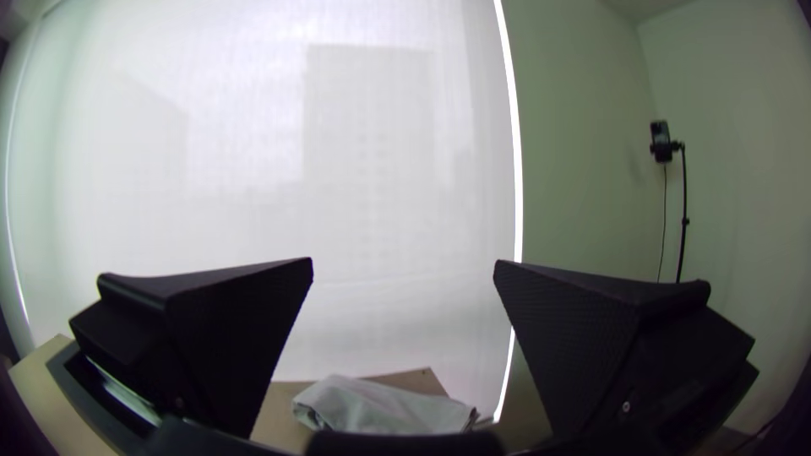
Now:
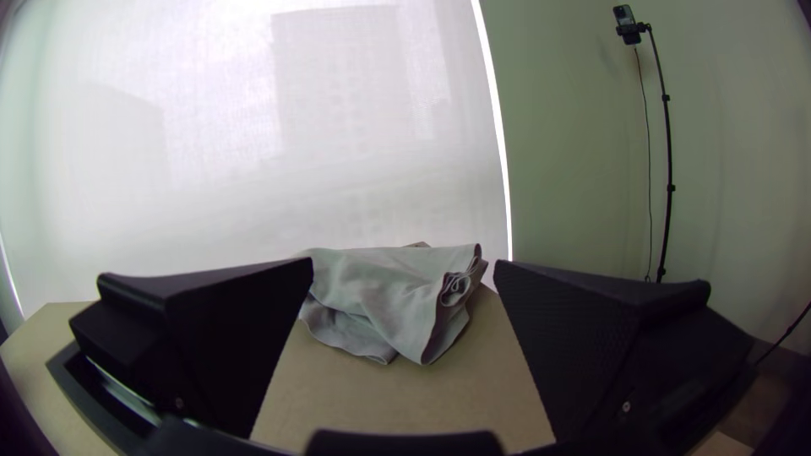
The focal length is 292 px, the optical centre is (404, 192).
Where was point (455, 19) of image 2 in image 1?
[493, 148]
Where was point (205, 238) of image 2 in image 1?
hidden
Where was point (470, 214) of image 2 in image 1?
[477, 340]
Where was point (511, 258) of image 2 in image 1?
[508, 373]
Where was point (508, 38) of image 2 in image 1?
[543, 166]
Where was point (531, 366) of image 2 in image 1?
on the gripper
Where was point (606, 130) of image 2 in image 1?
[622, 247]
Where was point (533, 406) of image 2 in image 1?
out of view
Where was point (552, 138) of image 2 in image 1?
[568, 265]
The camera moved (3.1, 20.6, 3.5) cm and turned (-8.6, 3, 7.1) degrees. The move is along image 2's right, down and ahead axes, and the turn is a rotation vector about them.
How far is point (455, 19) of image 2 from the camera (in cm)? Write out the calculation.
In image 1: (493, 148)
Lens distortion: too large to triangulate
Depth by eye ≈ 63.3 cm
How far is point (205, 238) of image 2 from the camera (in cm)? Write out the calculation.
In image 1: hidden, so can't triangulate
Depth by eye ≈ 50.1 cm
